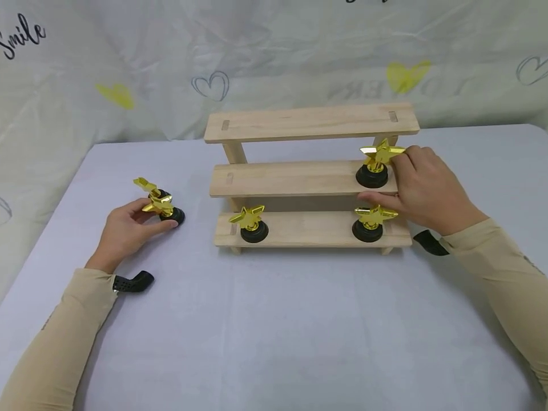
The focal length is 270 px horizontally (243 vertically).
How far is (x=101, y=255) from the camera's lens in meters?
0.414

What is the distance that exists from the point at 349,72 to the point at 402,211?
13.18 inches

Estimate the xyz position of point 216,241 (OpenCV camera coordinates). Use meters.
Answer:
(-0.090, 0.063, 0.422)

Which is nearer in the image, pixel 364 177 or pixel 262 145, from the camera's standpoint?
pixel 364 177

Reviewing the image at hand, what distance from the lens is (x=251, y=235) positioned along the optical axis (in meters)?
0.420

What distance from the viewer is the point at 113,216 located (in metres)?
0.439

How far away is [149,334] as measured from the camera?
0.407 meters

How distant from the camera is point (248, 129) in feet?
1.275

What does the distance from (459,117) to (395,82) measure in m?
0.191

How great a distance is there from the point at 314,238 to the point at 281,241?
0.052 m

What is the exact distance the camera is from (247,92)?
0.577 metres

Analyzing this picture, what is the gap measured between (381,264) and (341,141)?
34.7cm

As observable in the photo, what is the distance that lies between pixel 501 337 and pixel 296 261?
287 millimetres

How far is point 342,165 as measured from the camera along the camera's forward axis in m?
0.413

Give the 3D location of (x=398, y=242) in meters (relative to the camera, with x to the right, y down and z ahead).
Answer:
(0.183, 0.060, 0.396)

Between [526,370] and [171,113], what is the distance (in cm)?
75.8

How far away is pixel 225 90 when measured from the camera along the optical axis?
575 mm

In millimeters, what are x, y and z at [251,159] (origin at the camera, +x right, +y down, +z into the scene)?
(-53, -122, 636)

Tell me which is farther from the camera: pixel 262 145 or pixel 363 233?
pixel 262 145

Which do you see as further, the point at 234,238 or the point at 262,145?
the point at 262,145

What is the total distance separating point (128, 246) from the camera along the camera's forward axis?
0.425 meters
